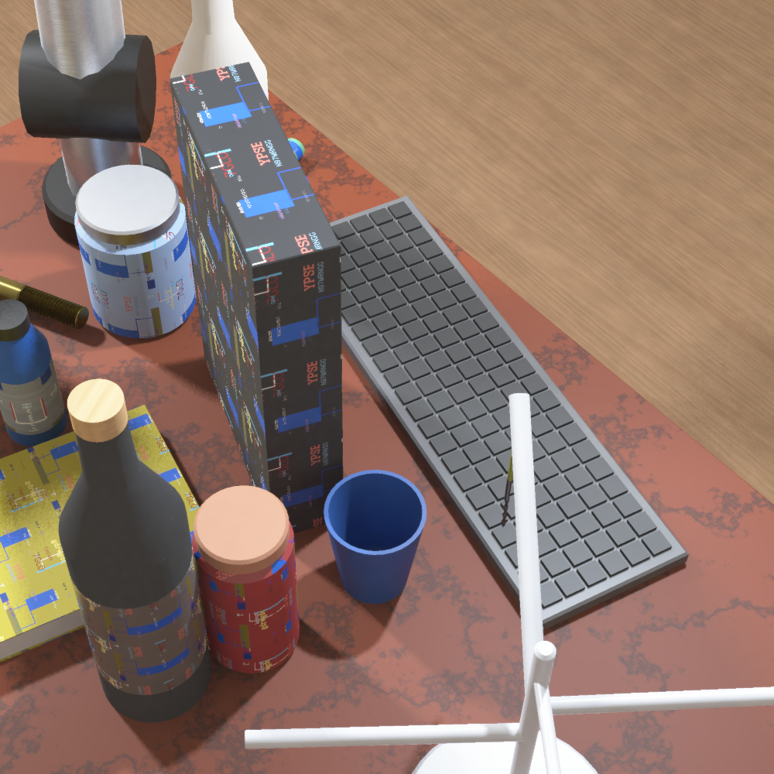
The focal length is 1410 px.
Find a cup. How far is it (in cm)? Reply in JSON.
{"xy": [375, 525], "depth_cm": 103.3}
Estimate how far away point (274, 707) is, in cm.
96.9
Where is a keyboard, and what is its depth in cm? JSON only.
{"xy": [463, 416], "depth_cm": 111.7}
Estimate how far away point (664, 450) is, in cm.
111.6
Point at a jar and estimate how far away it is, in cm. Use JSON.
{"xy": [247, 578], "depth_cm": 88.8}
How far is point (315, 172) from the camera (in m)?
1.316
